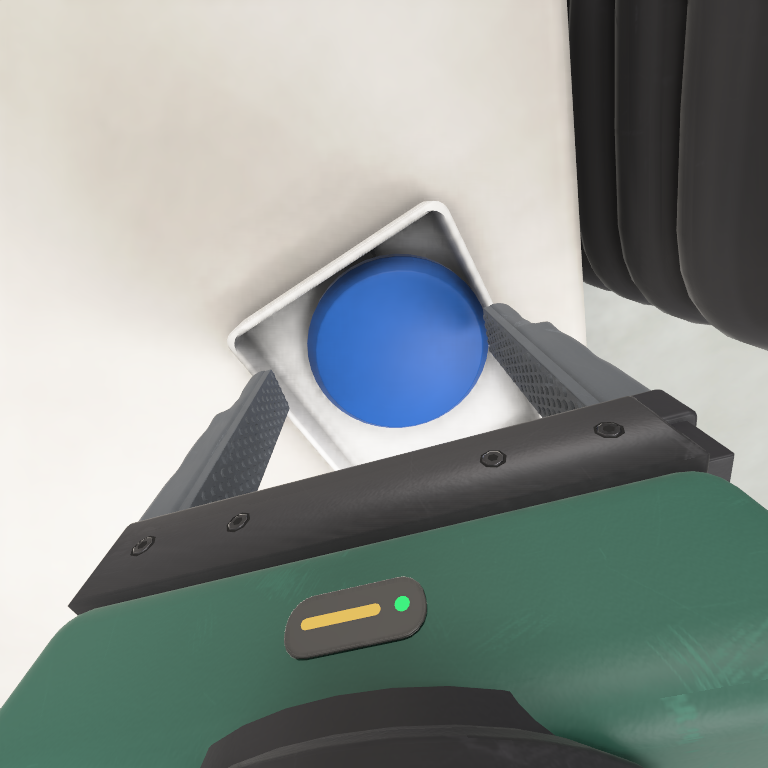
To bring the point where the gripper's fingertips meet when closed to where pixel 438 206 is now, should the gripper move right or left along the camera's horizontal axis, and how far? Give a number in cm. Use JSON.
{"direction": "right", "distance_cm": 2.6}

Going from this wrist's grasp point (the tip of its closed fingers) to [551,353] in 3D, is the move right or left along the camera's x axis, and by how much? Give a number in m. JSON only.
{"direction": "right", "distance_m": 0.054}

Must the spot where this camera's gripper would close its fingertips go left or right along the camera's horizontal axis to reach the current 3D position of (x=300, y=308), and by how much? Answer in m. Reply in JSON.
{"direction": "left", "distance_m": 0.046}

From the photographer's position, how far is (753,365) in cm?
121.3

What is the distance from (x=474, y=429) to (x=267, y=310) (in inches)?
5.96

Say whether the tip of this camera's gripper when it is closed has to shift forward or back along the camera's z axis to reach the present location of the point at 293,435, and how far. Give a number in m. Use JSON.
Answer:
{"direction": "forward", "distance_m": 0.065}

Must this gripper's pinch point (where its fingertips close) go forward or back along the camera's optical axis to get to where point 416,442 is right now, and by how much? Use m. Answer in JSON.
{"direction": "forward", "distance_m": 0.067}

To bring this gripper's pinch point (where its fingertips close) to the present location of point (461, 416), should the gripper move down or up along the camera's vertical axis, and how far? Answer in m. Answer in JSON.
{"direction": "down", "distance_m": 0.033}

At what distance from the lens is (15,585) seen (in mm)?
303

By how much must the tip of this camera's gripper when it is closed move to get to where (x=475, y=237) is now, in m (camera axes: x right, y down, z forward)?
(0.051, -0.067, 0.015)

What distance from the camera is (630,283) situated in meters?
0.277

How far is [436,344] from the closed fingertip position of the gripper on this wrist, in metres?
0.033

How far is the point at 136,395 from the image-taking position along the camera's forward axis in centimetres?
23.3

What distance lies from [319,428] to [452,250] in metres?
0.132

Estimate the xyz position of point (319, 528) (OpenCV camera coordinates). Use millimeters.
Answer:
(-11, 25, 65)

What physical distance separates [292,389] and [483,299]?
0.123m

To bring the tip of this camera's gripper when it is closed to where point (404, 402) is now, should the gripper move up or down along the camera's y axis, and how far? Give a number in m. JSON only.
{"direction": "down", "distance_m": 0.022}

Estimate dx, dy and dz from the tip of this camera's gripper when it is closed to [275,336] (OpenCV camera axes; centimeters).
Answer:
(-6.2, -1.6, 3.0)

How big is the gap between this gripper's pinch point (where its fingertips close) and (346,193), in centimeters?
8.7

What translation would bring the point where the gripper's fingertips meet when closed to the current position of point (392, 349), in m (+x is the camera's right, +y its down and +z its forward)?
(0.006, -0.007, 0.011)
